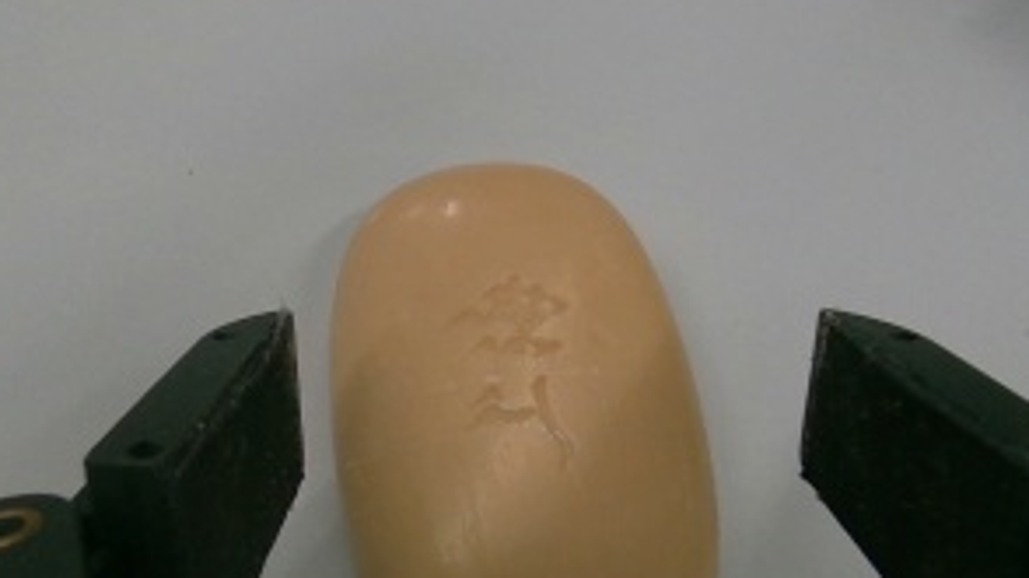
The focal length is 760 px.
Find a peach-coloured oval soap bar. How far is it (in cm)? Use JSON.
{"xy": [526, 481], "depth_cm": 10.7}
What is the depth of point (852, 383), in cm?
8.9
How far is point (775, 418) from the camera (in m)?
0.136
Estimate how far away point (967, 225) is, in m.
0.156
